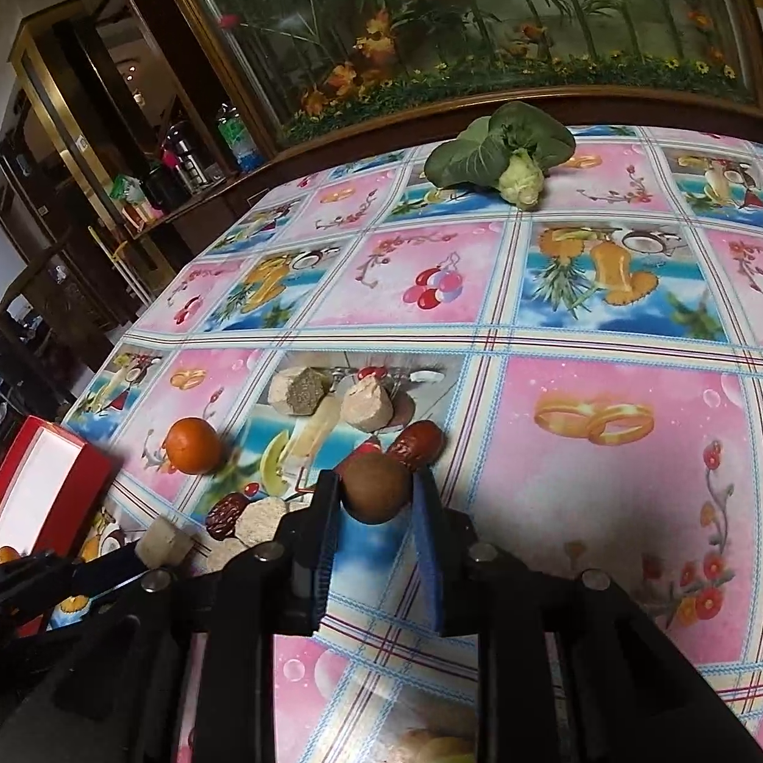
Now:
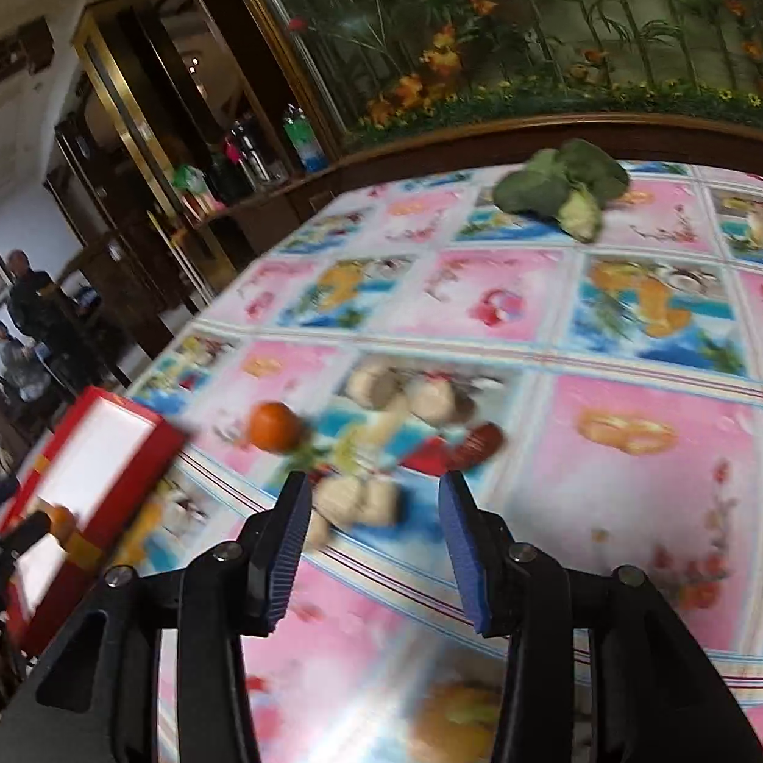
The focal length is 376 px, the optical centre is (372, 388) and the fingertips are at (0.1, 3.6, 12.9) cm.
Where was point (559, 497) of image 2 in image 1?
[521, 505]
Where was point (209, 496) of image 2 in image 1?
[140, 526]
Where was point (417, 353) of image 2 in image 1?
[348, 348]
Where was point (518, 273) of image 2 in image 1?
[456, 248]
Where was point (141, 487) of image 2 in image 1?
[77, 521]
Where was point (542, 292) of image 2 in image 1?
[484, 267]
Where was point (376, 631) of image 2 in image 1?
[322, 678]
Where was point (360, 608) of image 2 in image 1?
[300, 651]
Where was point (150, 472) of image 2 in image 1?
[84, 504]
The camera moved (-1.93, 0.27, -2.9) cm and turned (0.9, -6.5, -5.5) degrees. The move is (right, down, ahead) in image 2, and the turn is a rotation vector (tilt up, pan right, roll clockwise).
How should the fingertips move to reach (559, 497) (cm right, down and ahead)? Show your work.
Same point in image 1: (521, 505)
Lens distortion: too large to triangulate
Estimated depth ≈ 15.2 cm
Right of the camera ≈ 8.6 cm
Down from the camera ≈ 5.0 cm
From the fingertips = (right, down, depth) − fingertips = (8.6, 5.0, 15.2) − (0.1, 3.6, 12.9) = (8.5, 1.4, 2.3) cm
Would closing now pinch that exact spot? no
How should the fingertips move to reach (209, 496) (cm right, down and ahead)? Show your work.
Same point in image 1: (140, 526)
Lens distortion: too large to triangulate
Estimated depth ≈ 24.2 cm
Right of the camera ≈ -11.6 cm
Down from the camera ≈ 7.7 cm
From the fingertips = (right, down, depth) − fingertips = (-11.6, 7.7, 24.2) − (0.1, 3.6, 12.9) = (-11.7, 4.1, 11.3) cm
Would closing now pinch that exact spot? no
